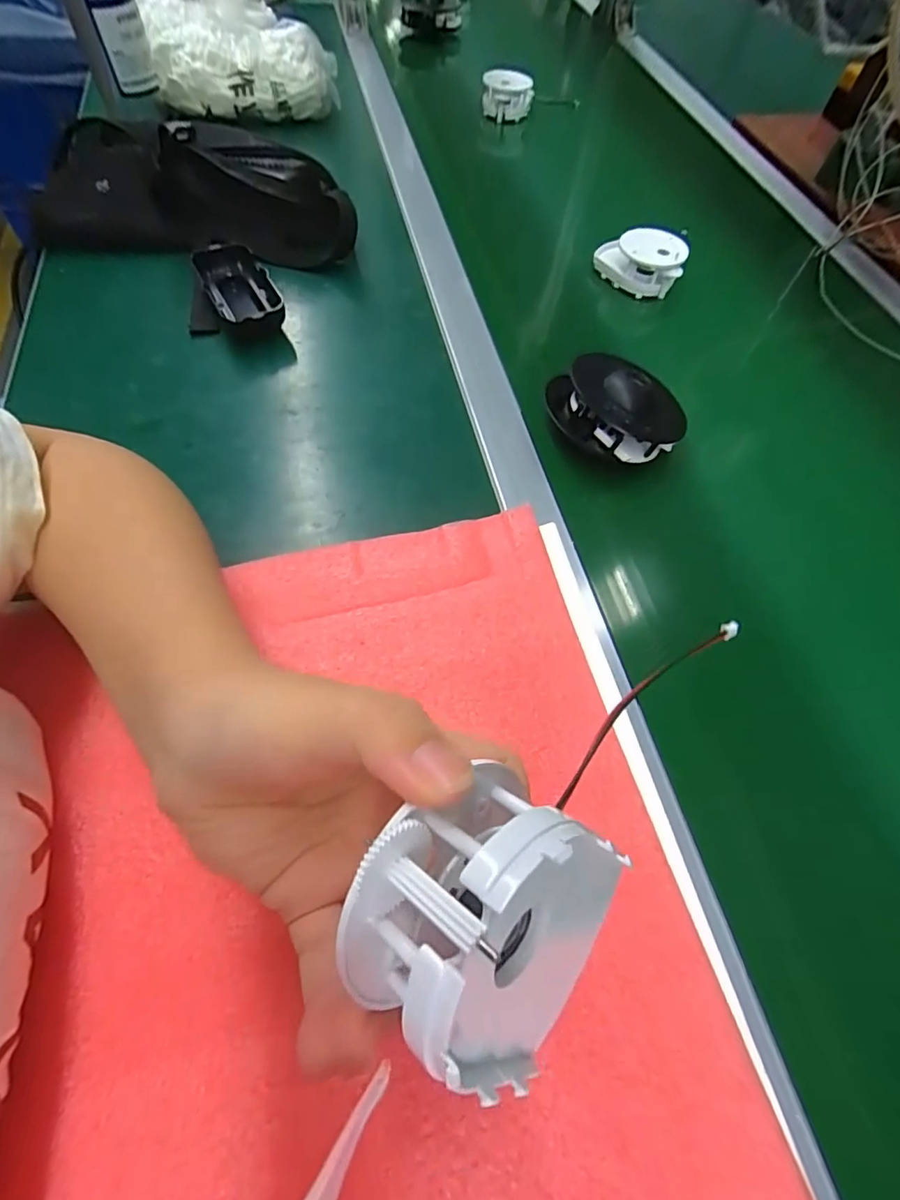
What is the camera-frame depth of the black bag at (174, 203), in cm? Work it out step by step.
Opposite edges: (32, 199), (358, 225)
True span across the view ≈ 32.2 cm
Apparent span = √((358 − 32)² + (225 − 199)²) = 327 px
Focal length ≈ 520 px
Depth = focal length × true span ÷ apparent span = 520 × 32.2 ÷ 327 = 51.2 cm
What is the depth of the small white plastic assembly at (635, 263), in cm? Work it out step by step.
Opposite edges: (592, 259), (687, 259)
True span across the view ≈ 9.3 cm
Apparent span = 687 − 592 = 95 px
Depth = focal length × true span ÷ apparent span = 520 × 9.3 ÷ 95 = 50.9 cm
